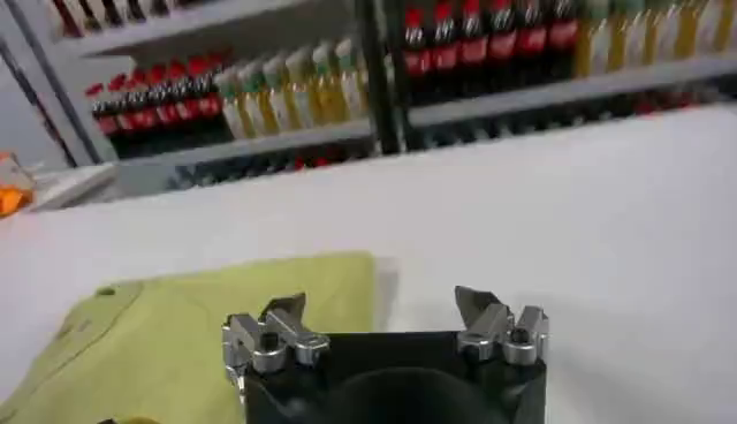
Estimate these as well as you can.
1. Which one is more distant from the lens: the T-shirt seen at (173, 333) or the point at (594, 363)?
The T-shirt seen at (173, 333).
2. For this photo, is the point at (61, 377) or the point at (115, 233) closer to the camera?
The point at (61, 377).
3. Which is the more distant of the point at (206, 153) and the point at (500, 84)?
The point at (206, 153).
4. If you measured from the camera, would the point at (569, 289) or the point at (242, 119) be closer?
The point at (569, 289).
